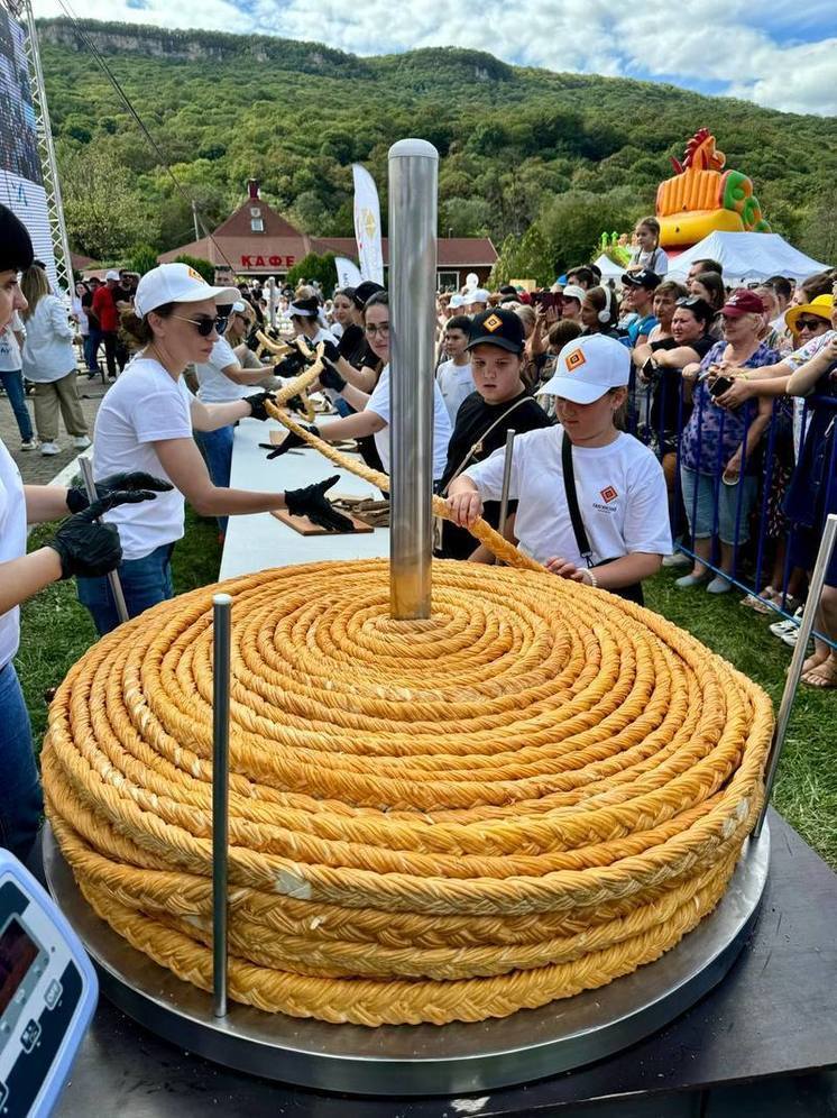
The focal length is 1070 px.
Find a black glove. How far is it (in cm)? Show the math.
Position in the image: (93, 538)
Endpoints: (61, 576), (135, 489)
Span in the image = √((135 - 61)² + (576 - 489)²) = 114 px
Real span ≈ 19.7 cm
Depth = focal length × real span / span in the image = 1070 × 19.7 / 114 = 184.9 cm
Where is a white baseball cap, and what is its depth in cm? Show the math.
Position in the image: (177, 289)
Endpoints: (117, 277), (237, 287)
Span in the image = √((237 - 117)² + (287 - 277)²) = 120 px
Real span ≈ 30.8 cm
Depth = focal length × real span / span in the image = 1070 × 30.8 / 120 = 274.6 cm
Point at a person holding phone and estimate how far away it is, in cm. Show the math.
Position in the image: (724, 442)
Endpoints: (708, 590), (742, 287)
Span in the image = √((742 - 708)² + (590 - 287)²) = 305 px
Real span ≈ 139.7 cm
Depth = focal length × real span / span in the image = 1070 × 139.7 / 305 = 490.1 cm
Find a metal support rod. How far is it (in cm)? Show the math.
Position in the image: (410, 372)
Endpoints: (410, 617), (413, 139)
Span in the image = √((413 - 410)² + (617 - 139)²) = 478 px
Real span ≈ 72.7 cm
Depth = focal length × real span / span in the image = 1070 × 72.7 / 478 = 162.7 cm
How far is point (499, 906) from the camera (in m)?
1.323
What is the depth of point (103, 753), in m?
1.513
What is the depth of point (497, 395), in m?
3.537
